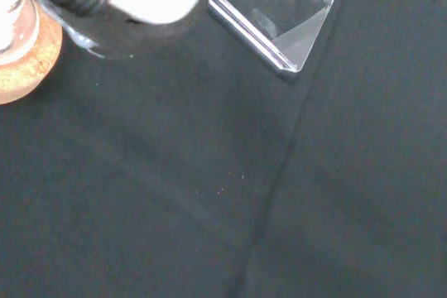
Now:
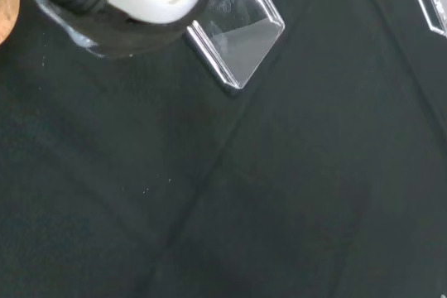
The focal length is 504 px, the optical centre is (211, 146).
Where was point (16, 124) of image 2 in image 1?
[81, 146]
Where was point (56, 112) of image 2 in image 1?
[117, 128]
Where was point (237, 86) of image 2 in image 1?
[295, 69]
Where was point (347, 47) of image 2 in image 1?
[407, 8]
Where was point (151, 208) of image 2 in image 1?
[229, 207]
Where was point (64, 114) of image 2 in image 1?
[125, 128]
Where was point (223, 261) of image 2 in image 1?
[316, 252]
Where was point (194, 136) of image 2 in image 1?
[259, 128]
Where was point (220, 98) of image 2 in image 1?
[279, 86]
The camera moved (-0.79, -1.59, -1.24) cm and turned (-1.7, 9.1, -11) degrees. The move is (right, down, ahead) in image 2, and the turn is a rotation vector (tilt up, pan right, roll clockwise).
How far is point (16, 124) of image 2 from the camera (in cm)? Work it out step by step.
In image 1: (81, 146)
Lens distortion: small
Corrected for the turn = (81, 146) rotated by (1.7, -9.1, 11) degrees = (-4, 96)
Disparity in y = 96 - 124 = -28 px
Pixels from centre = 96 - 146 = -50 px
Depth = (focal length * move down - pixels from centre * move ahead) / disparity = (504 * (-1.59) - (-50) * (-1.24)) / (-28) = (-801.36 - 62) / (-28) = -863.36 / (-28) = 30.8 cm
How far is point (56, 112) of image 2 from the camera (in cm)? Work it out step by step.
In image 1: (117, 128)
Lens distortion: small
Corrected for the turn = (117, 128) rotated by (1.7, -9.1, 11) degrees = (38, 86)
Disparity in y = 86 - 112 = -26 px
Pixels from centre = 86 - 146 = -60 px
Depth = (focal length * move down - pixels from centre * move ahead) / disparity = (504 * (-1.59) - (-60) * (-1.24)) / (-26) = (-801.36 - 74.4) / (-26) = -875.76 / (-26) = 33.7 cm
